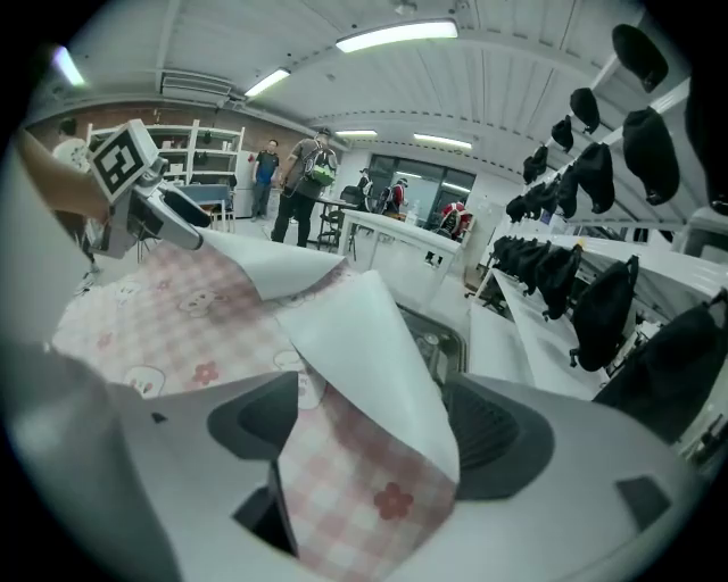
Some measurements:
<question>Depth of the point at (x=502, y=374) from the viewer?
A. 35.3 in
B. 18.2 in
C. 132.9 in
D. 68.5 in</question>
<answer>A.</answer>
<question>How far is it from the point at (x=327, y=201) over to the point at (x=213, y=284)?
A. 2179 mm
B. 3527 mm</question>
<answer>A.</answer>
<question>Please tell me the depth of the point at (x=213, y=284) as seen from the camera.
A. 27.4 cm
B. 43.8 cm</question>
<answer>A.</answer>
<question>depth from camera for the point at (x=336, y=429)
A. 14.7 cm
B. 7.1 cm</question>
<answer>A.</answer>
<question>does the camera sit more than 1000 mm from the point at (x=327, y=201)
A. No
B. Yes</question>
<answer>B.</answer>
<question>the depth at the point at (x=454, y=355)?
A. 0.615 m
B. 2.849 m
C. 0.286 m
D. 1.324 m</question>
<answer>C.</answer>
